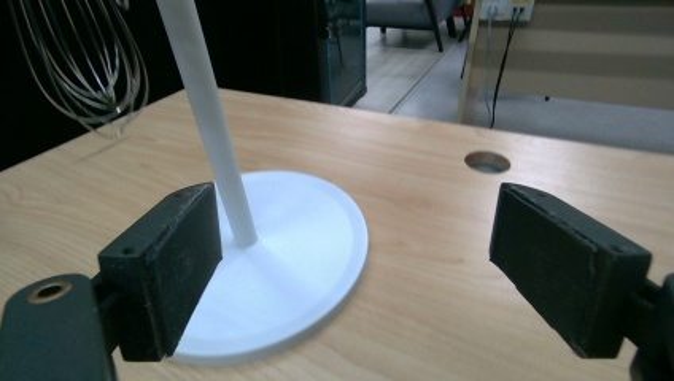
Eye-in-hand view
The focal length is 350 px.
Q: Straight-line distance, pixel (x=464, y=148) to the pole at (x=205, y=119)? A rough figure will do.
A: 31 centimetres.
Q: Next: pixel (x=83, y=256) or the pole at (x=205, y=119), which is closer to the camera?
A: The pole at (x=205, y=119).
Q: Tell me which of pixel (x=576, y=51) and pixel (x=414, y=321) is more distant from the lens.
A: Pixel (x=576, y=51).
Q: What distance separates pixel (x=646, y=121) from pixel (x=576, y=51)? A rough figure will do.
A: 101 centimetres.
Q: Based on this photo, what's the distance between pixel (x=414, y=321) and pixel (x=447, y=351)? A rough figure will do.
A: 3 centimetres.
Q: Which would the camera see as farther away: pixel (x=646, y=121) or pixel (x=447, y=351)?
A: Pixel (x=646, y=121).
